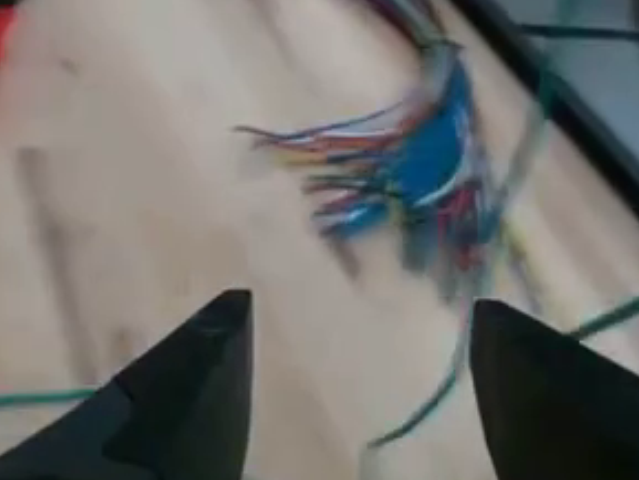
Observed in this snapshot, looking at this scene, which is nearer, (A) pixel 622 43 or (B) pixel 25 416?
(B) pixel 25 416

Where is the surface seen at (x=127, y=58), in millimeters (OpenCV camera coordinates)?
(-105, -99, 383)

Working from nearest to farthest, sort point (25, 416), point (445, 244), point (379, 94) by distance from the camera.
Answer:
point (25, 416) → point (445, 244) → point (379, 94)

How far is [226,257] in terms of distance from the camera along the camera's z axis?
0.321 metres

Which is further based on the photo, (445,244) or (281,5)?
(281,5)

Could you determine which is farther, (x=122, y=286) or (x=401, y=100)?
(x=401, y=100)

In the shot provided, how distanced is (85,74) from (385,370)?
0.213m

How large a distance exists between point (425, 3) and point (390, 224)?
0.229 m

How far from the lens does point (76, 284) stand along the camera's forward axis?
284 millimetres

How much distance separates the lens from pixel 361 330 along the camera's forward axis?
0.322 metres

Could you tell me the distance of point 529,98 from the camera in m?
0.517

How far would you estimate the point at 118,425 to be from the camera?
2.58 inches

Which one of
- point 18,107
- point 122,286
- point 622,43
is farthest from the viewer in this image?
point 622,43

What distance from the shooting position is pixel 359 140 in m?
0.400

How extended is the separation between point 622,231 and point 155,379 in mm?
426

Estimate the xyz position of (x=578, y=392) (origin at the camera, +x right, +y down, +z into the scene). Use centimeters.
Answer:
(2.7, 1.6, 7.6)

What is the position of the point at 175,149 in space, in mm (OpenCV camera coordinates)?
(-72, -45, 352)

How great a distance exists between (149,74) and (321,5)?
0.165 m

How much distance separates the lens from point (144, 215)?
1.043 ft

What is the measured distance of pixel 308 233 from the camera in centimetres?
34.9

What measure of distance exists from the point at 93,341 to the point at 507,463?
210 millimetres

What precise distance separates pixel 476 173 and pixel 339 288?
0.386 ft

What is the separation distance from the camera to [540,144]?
0.479m
